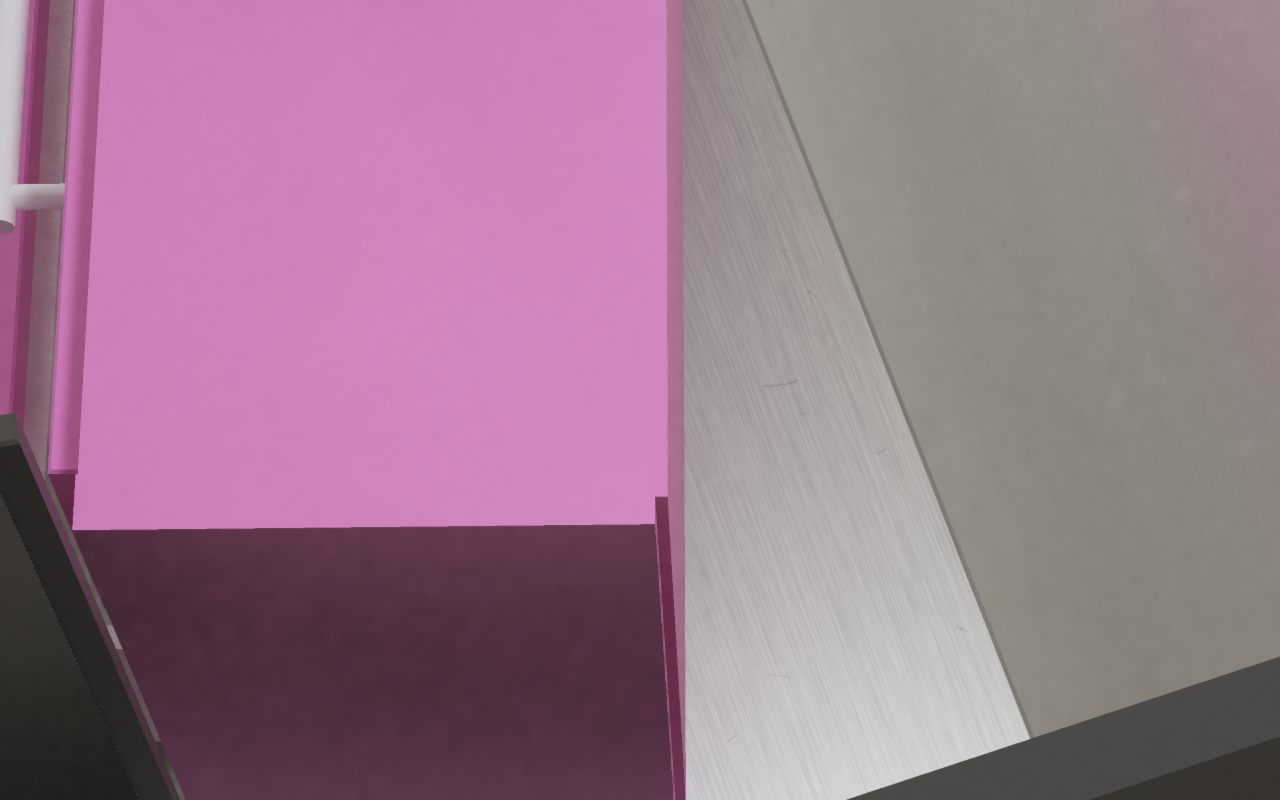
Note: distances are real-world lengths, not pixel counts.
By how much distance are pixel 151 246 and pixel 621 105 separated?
141mm

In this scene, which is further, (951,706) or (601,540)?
(951,706)

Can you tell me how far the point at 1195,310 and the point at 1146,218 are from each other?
51 mm

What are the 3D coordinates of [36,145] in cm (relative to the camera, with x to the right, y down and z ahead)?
(-20.0, -8.5, 139.2)

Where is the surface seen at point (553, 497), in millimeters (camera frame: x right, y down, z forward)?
(-24, 27, 1160)

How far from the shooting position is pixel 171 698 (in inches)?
50.85

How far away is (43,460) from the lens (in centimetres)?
135.6

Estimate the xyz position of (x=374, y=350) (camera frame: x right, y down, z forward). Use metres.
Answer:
(-0.075, -0.014, 1.180)

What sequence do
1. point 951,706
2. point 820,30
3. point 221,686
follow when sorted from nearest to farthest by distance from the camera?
point 221,686, point 951,706, point 820,30

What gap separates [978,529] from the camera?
2257 mm

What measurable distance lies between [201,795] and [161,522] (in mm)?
242

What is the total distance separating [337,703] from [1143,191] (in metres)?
0.490

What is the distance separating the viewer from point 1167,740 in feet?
3.492

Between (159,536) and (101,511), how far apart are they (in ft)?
0.057

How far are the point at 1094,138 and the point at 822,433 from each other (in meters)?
0.286

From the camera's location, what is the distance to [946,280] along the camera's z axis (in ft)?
6.959

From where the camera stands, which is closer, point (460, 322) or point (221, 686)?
point (460, 322)

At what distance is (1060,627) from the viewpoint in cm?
211.1

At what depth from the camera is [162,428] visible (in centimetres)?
117.2

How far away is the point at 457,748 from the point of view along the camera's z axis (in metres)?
1.337

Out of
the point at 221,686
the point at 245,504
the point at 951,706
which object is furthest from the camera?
the point at 951,706

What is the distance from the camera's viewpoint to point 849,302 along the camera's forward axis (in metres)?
1.490

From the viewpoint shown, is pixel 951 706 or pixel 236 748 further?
pixel 951 706
